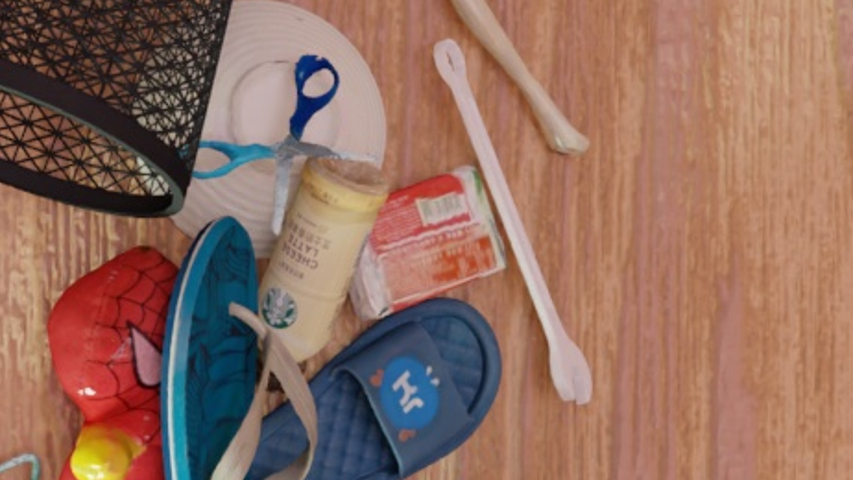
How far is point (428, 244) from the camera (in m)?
1.129
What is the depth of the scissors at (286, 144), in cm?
105.2
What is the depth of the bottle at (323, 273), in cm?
109.6
